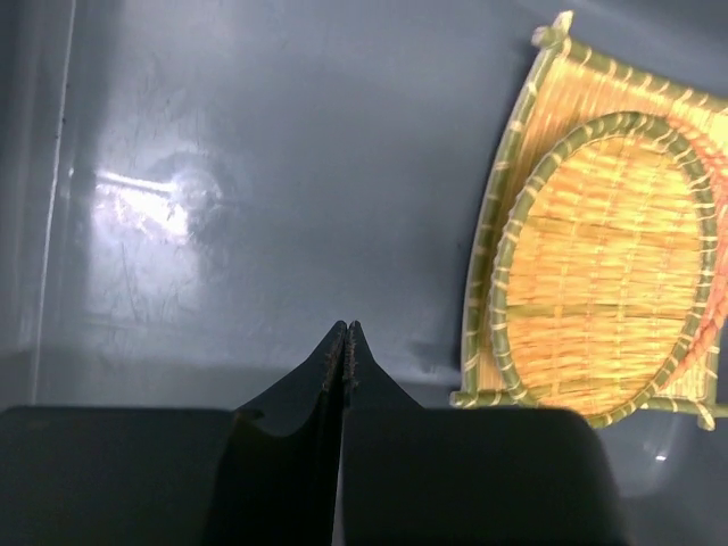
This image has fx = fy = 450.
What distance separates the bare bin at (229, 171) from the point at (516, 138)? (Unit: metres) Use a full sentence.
The point at (516, 138) lies at a distance from the bare bin at (229, 171) of about 0.153 metres.
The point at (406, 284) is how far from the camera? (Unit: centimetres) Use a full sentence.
The estimated depth of the point at (406, 284) from the camera is 25.8 centimetres.
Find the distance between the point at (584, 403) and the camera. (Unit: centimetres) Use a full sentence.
From where the picture was taken, the point at (584, 403) is about 26.0 centimetres away.
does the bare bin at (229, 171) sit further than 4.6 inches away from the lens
yes
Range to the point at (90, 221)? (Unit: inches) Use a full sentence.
The camera is separated from the point at (90, 221) by 8.1 inches.
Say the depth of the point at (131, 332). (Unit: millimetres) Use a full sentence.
In camera coordinates, the point at (131, 332) has a depth of 223 millimetres.
